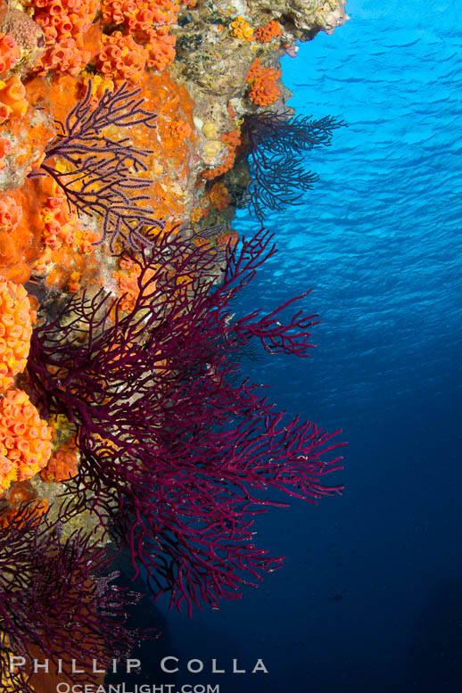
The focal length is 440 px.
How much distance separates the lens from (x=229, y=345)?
4.44 metres

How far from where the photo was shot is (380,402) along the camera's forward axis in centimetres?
4635

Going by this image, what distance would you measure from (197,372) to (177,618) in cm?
3841

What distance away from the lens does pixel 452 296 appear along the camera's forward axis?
31.8m

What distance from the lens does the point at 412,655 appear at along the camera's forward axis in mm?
24509

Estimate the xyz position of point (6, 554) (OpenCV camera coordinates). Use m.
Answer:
(-2.00, 1.85, 3.93)

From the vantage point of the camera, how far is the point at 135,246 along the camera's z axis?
14.6ft

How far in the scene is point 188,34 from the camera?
19.6 feet

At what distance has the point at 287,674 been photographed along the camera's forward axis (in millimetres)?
28844

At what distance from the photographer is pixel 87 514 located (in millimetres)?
5725

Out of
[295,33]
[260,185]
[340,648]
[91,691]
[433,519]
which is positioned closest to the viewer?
[91,691]

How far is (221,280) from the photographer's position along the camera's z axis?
38.2ft

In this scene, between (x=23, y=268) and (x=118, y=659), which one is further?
(x=118, y=659)

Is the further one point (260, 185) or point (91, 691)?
point (260, 185)

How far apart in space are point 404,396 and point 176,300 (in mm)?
45496

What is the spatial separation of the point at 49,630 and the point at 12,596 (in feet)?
1.44

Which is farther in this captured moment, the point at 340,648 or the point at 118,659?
the point at 340,648

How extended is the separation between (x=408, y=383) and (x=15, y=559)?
43.8 m

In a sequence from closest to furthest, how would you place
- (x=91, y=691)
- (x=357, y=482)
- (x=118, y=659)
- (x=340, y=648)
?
(x=118, y=659)
(x=91, y=691)
(x=340, y=648)
(x=357, y=482)

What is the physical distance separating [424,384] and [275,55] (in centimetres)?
4064

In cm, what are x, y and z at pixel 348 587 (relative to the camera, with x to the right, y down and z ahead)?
(1211, 2487, 4547)

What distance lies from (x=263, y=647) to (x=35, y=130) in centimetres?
4092

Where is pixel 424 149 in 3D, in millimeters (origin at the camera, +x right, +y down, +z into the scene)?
(8511, -8687, 19538)
